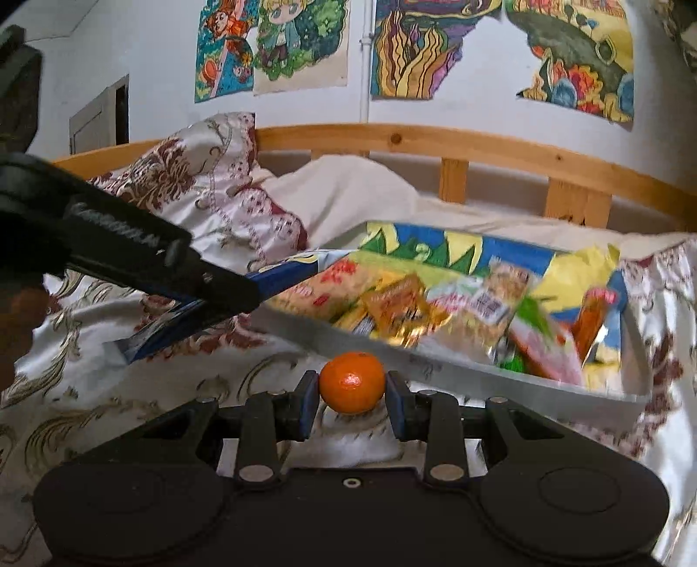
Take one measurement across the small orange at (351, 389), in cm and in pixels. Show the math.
Actual size ≈ 2.8 cm
Opposite edges: (351, 352), (351, 414)
Apparent size = 414 − 352 = 62 px
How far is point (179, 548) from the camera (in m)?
0.033
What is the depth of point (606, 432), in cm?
15.7
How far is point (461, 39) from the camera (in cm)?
43.9
